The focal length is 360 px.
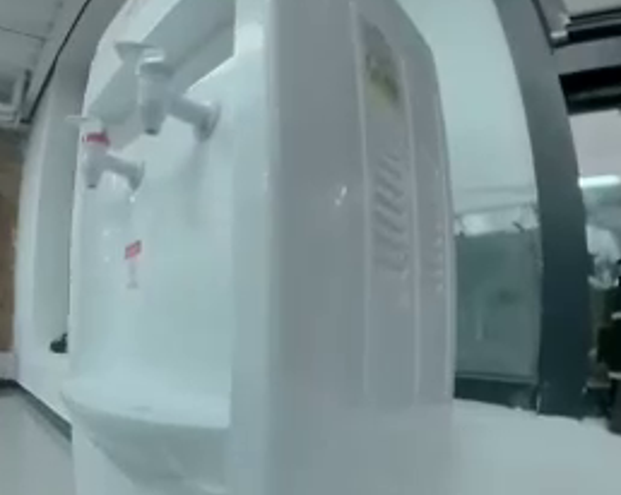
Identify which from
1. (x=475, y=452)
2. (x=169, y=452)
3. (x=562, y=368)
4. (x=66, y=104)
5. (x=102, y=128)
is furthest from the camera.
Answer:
(x=66, y=104)

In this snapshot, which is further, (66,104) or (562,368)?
(66,104)

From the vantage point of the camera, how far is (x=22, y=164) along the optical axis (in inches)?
112.76

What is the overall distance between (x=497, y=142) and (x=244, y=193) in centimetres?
78.7

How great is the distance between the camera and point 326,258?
186mm

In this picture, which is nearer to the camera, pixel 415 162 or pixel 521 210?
pixel 415 162

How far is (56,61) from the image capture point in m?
2.44

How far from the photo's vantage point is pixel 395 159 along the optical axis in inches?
11.01

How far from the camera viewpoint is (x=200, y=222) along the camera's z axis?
0.775 feet

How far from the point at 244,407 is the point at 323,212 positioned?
104mm

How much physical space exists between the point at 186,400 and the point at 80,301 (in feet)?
0.66

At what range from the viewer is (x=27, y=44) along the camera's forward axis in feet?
7.99

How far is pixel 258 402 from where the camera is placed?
0.14 m

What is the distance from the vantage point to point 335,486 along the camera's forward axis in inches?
6.66

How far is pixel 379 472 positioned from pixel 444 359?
0.15 m

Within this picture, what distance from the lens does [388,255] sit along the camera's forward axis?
0.806 feet

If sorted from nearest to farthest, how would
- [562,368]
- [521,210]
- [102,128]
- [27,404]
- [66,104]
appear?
[102,128] < [562,368] < [521,210] < [27,404] < [66,104]

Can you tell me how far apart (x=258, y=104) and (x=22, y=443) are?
176.2cm

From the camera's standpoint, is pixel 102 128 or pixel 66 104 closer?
pixel 102 128

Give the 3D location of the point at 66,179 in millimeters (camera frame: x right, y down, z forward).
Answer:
(-1702, -587, 2303)

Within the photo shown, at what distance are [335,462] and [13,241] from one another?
144.01 inches

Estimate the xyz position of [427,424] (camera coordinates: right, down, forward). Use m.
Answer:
(0.107, 0.146, 0.287)

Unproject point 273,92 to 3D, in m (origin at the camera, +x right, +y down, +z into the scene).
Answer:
(-0.016, -0.073, 0.173)
